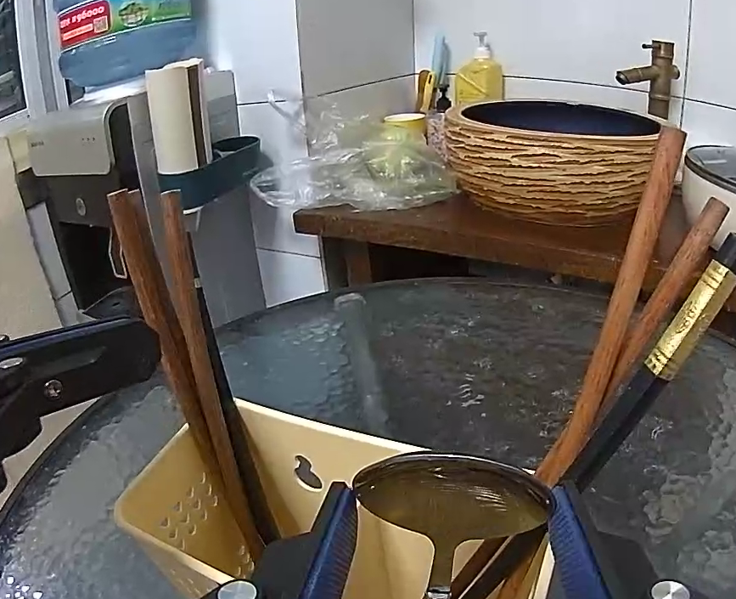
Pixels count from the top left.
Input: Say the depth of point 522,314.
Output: 0.536m.
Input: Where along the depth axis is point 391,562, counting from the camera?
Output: 0.204m.
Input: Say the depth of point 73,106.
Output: 0.814m.
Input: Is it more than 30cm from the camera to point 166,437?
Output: Yes.
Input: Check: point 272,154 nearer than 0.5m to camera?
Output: No.
